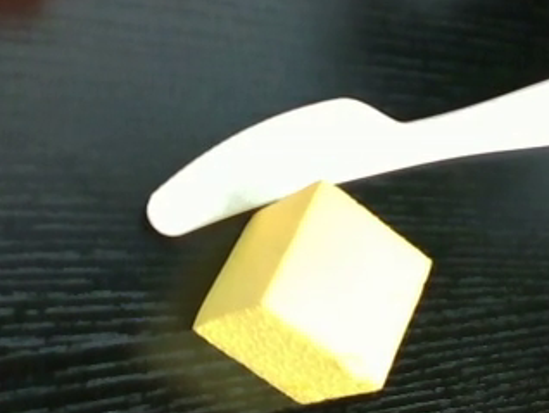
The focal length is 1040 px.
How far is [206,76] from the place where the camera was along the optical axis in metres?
0.28

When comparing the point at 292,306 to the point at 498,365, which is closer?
the point at 292,306

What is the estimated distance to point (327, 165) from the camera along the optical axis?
27.6cm

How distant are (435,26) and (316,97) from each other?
5.7 cm

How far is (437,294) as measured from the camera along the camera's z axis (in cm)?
29.0

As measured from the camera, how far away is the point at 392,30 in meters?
0.31

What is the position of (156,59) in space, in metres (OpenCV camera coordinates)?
(-0.030, -0.037, 0.270)

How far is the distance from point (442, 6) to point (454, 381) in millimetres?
120

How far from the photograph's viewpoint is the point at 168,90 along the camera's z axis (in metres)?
0.27

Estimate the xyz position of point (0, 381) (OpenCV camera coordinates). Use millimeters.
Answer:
(-57, 37, 226)

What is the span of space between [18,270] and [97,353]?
25mm

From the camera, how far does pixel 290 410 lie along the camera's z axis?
0.843ft

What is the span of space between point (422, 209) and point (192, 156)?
0.07 meters

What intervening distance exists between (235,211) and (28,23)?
6.6cm

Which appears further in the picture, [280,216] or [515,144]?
[515,144]

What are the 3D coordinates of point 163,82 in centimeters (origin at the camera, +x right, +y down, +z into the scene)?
(-2.8, -3.2, 26.8)

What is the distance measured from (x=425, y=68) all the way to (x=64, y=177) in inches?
4.72

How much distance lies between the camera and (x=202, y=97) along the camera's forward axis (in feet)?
0.89

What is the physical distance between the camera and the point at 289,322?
0.22 m

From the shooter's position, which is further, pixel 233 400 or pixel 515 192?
pixel 515 192

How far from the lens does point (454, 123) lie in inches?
12.02
